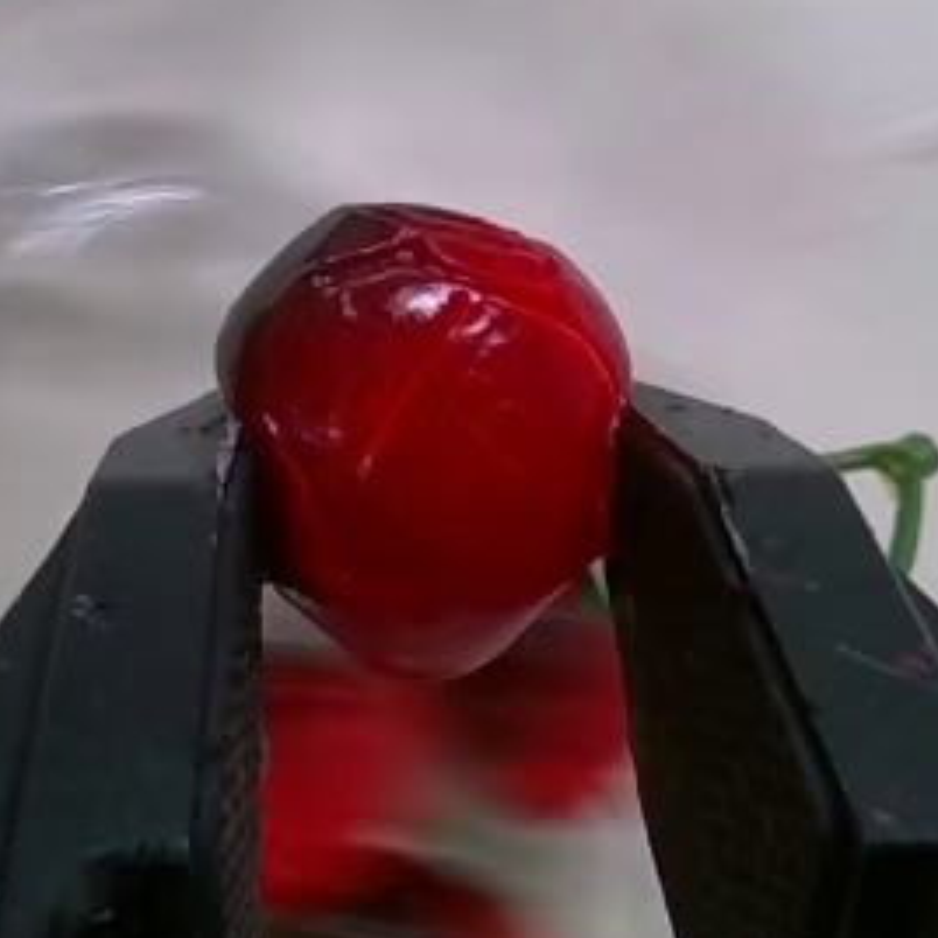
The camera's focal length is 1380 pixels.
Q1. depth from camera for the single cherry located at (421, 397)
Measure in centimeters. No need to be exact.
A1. Around 8cm.

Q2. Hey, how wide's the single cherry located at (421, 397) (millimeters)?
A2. Around 25mm.

